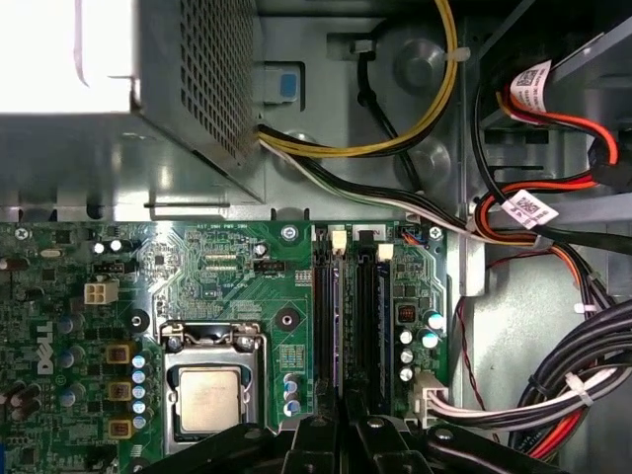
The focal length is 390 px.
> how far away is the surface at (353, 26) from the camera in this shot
0.204 m.
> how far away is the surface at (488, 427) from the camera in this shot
0.154 m.
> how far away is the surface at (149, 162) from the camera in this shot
0.088 m.
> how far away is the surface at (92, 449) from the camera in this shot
0.194 m.
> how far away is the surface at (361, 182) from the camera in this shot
0.203 m.
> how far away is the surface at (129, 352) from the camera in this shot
0.188 m.
